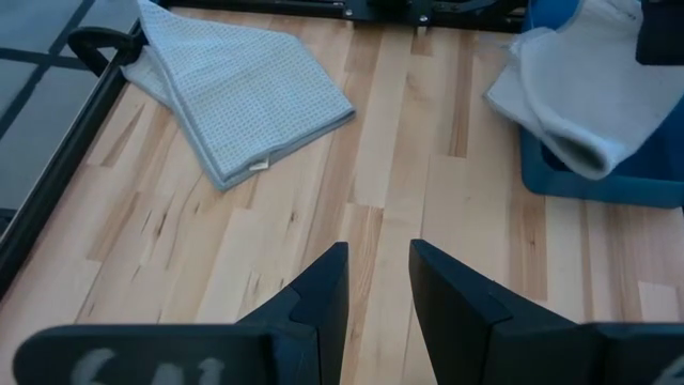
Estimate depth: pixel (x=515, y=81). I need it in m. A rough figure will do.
~0.36m.
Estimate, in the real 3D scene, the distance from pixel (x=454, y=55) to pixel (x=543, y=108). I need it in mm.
~192mm.
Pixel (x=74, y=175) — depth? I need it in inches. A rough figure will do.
~18in.
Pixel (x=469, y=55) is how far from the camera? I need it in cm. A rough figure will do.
~48cm.
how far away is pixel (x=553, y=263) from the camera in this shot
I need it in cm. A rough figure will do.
~36cm.
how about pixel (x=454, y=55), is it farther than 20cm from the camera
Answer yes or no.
Yes.
